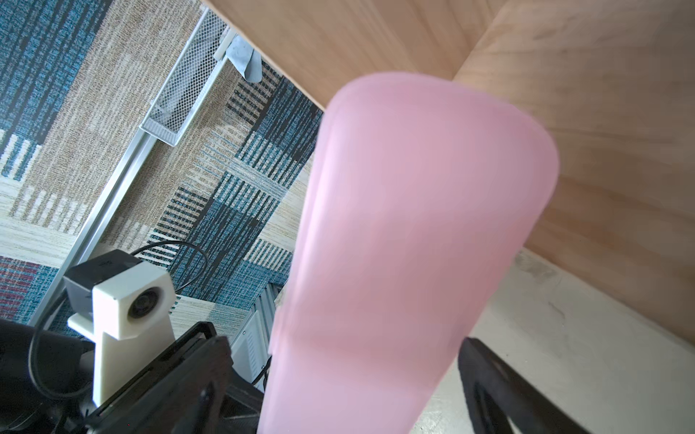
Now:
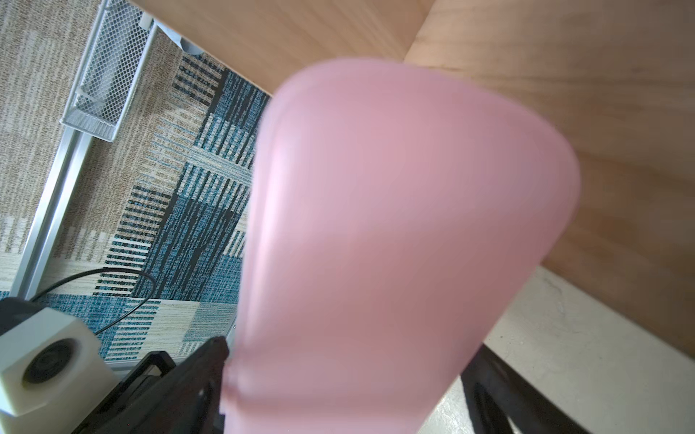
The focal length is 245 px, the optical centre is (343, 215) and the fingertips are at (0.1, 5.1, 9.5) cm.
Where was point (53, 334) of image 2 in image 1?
[151, 281]
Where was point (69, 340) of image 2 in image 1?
[159, 290]
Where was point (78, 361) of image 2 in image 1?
[159, 310]
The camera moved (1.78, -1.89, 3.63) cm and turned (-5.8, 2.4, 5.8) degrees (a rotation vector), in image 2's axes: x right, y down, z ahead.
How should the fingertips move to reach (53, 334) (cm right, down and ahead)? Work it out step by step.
In image 1: (151, 281)
Lens distortion: small
With the camera's turn undone = (151, 281) rotated by (5.8, -2.4, -5.8) degrees = (146, 276)
Parallax in x = 146 − 53 = 93 px
Pixels from centre = 146 − 343 = -197 px
Depth = (focal length × move right − pixels from centre × move ahead) ÷ parallax = (245 × 1.78 − (-197) × 3.63) ÷ 93 = (436.1 − (-715.11)) ÷ 93 = 1151.21 ÷ 93 = 12.4 cm
Right of the camera ≈ -14.8 cm
Down from the camera ≈ 5.7 cm
Offset = (right, down, depth) − fingertips = (-14.8, 5.7, 12.4) − (0.1, 5.1, 9.5) = (-14.9, 0.6, 2.9) cm
Would the fingertips close on that exact spot? no
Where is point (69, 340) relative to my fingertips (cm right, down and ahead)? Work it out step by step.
In image 1: (159, 290)
Lens distortion: small
With the camera's turn undone = (159, 290) rotated by (5.8, -2.4, -5.8) degrees = (156, 284)
Parallax in x = 156 − 69 = 87 px
Pixels from centre = 156 − 343 = -187 px
Depth = (focal length × move right − pixels from centre × move ahead) ÷ parallax = (245 × 1.78 − (-187) × 3.63) ÷ 87 = (436.1 − (-678.81)) ÷ 87 = 1114.91 ÷ 87 = 12.8 cm
Right of the camera ≈ -14.4 cm
Down from the camera ≈ 6.2 cm
Offset = (right, down, depth) − fingertips = (-14.4, 6.2, 12.8) − (0.1, 5.1, 9.5) = (-14.5, 1.1, 3.3) cm
Would the fingertips close on that exact spot? no
